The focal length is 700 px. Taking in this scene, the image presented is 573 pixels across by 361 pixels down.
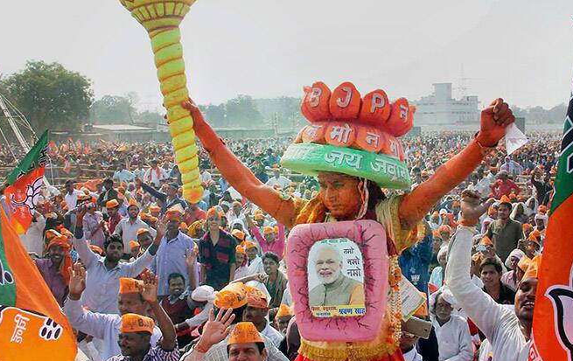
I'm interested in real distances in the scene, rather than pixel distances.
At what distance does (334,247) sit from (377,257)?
0.18 meters

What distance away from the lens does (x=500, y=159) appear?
25.2 metres

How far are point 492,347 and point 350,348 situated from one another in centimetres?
96

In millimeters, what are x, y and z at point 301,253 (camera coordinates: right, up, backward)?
(64, -313, -2997)

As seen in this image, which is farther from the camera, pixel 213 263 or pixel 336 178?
pixel 213 263

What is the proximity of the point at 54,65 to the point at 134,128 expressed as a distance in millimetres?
15302

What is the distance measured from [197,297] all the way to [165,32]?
3.57m

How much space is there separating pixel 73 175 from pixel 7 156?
9.75 meters

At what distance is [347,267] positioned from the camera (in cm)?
289

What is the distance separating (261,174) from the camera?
17.7 metres

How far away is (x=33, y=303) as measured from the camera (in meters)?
3.67

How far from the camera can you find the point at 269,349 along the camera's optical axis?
4.32 m

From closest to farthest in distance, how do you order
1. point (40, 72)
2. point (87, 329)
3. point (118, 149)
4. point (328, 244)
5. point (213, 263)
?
point (328, 244)
point (87, 329)
point (213, 263)
point (118, 149)
point (40, 72)

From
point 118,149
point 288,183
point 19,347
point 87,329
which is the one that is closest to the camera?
point 19,347

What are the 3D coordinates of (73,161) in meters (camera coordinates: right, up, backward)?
(-8.81, 0.78, -30.18)

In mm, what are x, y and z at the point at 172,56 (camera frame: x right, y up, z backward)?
(-514, 564, -3278)

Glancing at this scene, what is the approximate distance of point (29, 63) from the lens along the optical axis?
4748 cm

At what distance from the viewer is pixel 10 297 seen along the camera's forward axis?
358 cm

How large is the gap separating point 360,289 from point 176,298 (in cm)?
437

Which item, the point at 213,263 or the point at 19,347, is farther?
the point at 213,263

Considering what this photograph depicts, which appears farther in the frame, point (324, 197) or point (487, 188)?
point (487, 188)

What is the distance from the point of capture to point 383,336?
9.83 feet

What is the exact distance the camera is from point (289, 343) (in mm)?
4470
